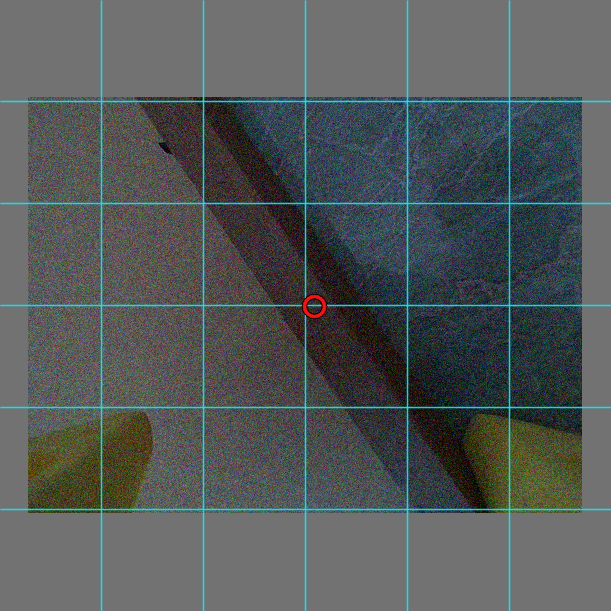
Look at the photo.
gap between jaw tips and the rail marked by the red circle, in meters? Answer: 0.035 meters
